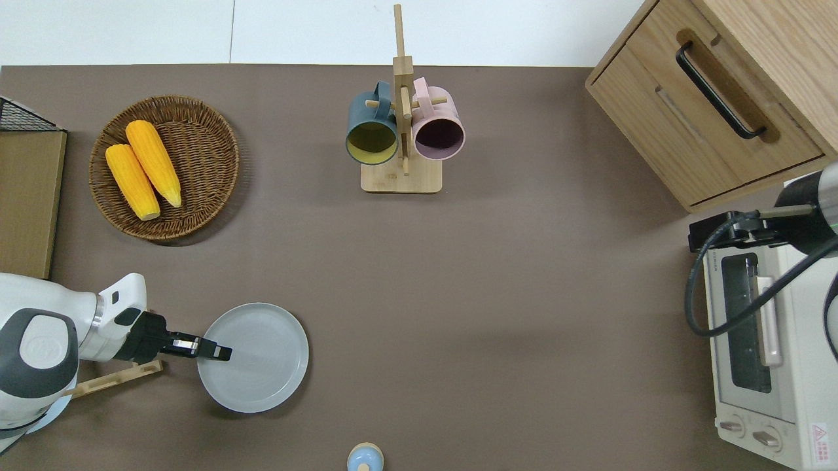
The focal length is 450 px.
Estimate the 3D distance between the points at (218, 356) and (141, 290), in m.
0.188
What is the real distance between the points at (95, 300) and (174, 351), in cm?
13.9
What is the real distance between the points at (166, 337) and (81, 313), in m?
0.117
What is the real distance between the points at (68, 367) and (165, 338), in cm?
15.0
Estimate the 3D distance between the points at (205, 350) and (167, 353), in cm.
5.4
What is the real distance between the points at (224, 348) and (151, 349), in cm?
13.1
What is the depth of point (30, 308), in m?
0.535
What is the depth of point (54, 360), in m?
0.515
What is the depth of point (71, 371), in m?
0.531
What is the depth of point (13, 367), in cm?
48.3
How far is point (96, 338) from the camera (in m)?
0.599
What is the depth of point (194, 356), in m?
0.723
